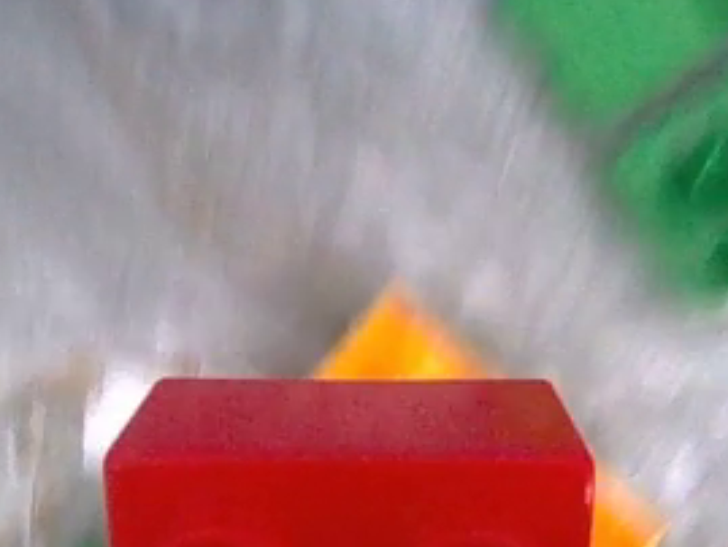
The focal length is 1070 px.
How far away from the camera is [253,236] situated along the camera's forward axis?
0.646 ft

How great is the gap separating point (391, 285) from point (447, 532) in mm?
136

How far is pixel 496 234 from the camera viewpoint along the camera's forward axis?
20.3 cm

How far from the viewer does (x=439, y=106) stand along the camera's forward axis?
7.96 inches

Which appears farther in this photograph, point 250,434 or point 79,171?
point 79,171

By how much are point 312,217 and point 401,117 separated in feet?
0.081

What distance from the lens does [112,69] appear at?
0.195 m

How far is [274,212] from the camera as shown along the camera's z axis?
19.8 cm

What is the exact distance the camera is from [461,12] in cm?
20.3

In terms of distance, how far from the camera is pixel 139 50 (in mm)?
196

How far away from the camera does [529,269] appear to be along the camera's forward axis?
0.203m

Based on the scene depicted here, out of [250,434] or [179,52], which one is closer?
[250,434]

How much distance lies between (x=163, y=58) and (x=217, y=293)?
4.3 centimetres

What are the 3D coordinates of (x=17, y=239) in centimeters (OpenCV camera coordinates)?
(-6.3, -0.6, 19.2)

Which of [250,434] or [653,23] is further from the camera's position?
[653,23]

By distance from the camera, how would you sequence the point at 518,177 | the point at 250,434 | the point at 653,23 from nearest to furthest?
the point at 250,434 < the point at 653,23 < the point at 518,177

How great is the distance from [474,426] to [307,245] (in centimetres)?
12.9

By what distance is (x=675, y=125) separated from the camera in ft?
0.610

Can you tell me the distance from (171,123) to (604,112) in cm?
7.7

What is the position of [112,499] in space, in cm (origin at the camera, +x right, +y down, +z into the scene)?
(-1.6, 1.4, 6.5)

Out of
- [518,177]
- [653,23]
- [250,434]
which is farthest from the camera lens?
[518,177]

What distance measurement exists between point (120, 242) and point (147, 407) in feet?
0.407

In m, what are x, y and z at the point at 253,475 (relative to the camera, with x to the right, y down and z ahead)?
(-0.007, 0.012, 0.064)
